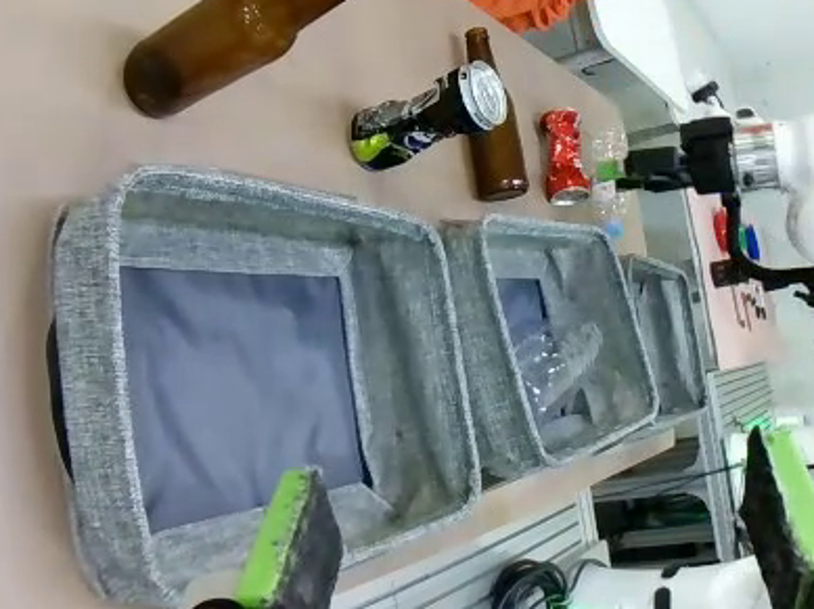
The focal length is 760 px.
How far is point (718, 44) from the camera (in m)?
3.187
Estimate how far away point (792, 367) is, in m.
3.403
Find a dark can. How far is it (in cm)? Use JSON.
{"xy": [467, 101], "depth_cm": 56.6}
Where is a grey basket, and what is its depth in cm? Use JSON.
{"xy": [178, 220], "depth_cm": 43.4}
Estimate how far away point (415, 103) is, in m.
0.595
